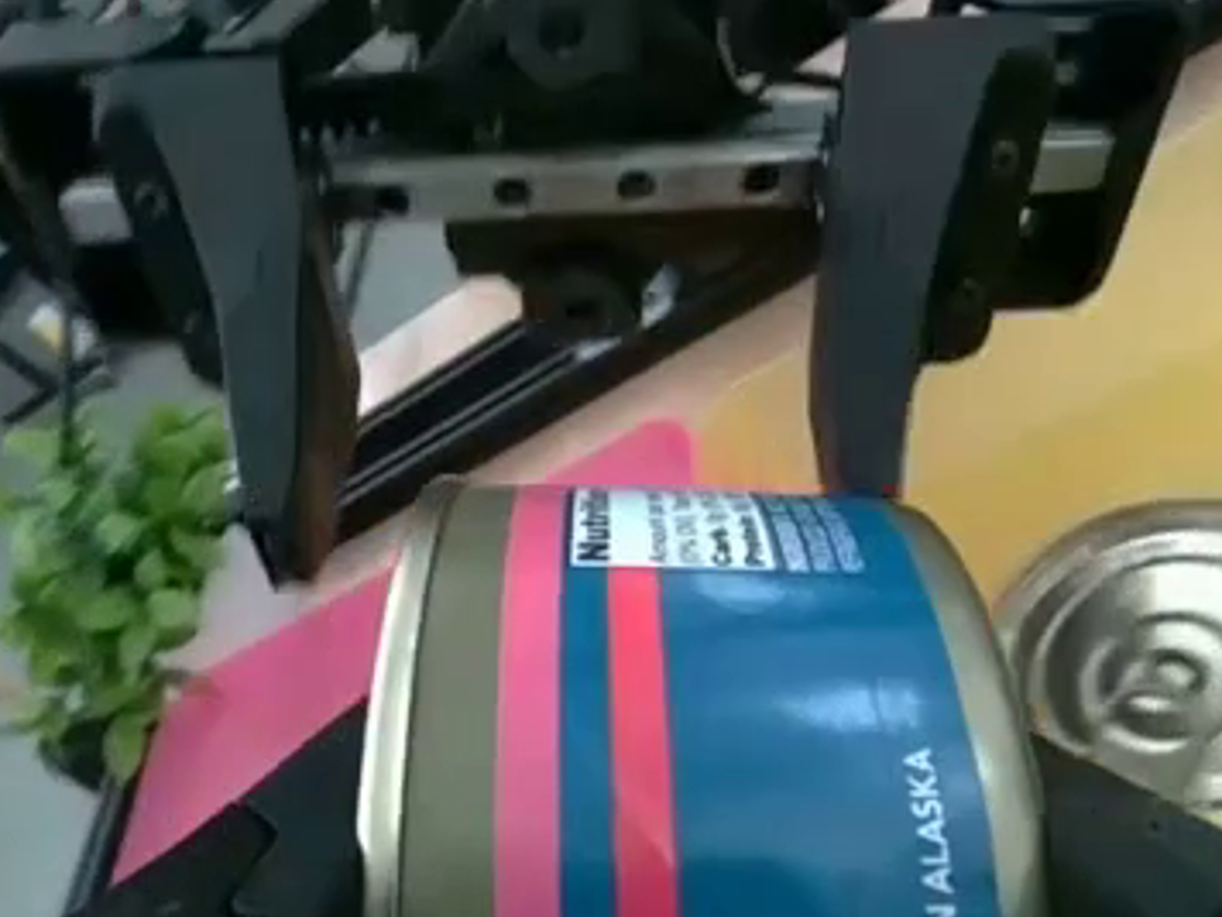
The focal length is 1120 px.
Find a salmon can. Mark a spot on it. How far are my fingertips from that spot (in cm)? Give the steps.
Where the fingertips would meet: pixel (665, 704), depth ≈ 11.0 cm
Salmon can: pixel (701, 819), depth ≈ 7.2 cm
Ahead = object depth - fingertip depth = 7.2 - 11.0 = -3.8 cm
Right of the fingertips ≈ -0.1 cm
Down from the fingertips ≈ 0.1 cm
Distance = sqrt(ahead^2 + right^2 + down^2) = sqrt((-3.8)^2 + (-0.1)^2 + 0.1^2) = 3.8 cm
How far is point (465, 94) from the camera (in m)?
0.18
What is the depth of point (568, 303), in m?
0.21
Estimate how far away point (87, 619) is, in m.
0.45
